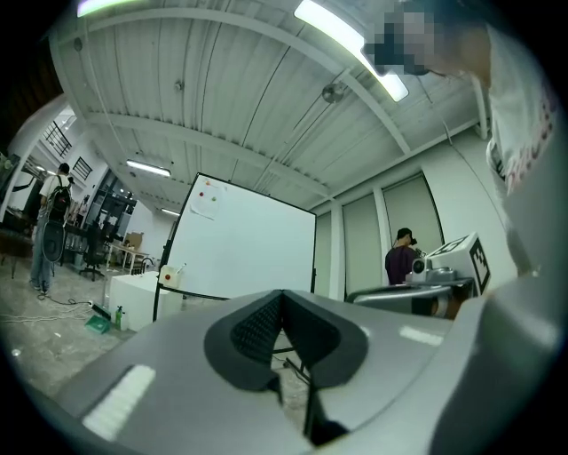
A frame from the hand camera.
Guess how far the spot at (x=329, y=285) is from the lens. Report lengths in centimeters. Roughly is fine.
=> 224 centimeters.
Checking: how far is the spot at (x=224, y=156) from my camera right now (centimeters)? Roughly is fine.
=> It's 212 centimeters away.
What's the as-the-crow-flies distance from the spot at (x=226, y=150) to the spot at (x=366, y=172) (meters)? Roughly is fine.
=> Straight line: 2.27 meters.
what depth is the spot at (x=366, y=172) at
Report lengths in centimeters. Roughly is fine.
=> Somewhere near 196 centimeters.
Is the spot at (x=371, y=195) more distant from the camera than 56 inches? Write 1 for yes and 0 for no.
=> 1
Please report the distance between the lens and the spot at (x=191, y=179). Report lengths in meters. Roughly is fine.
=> It's roughly 2.82 meters from the lens.
